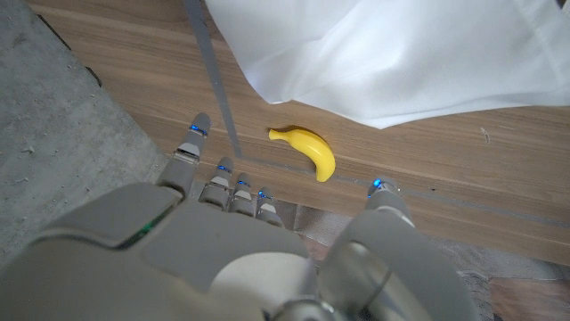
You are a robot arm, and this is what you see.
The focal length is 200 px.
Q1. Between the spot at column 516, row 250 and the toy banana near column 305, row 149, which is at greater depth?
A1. the spot at column 516, row 250

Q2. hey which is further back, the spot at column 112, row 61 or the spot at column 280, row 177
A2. the spot at column 280, row 177

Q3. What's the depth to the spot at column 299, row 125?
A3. approx. 31.7 cm

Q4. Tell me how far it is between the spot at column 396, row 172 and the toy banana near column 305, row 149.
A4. approx. 19.0 cm

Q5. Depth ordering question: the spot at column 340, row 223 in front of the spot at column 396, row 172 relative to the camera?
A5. no

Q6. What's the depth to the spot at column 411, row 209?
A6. approx. 50.6 cm

